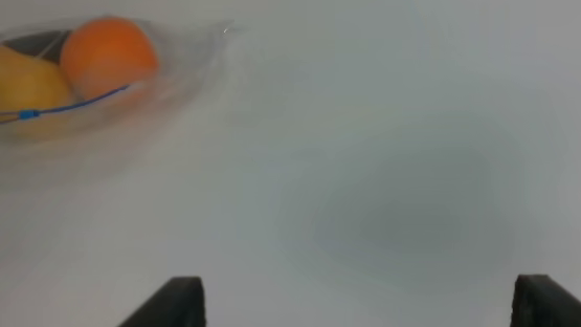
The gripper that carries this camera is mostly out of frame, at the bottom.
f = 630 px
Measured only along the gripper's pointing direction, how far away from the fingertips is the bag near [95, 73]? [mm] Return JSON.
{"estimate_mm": 378}
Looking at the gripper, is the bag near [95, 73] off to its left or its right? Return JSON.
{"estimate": "left"}
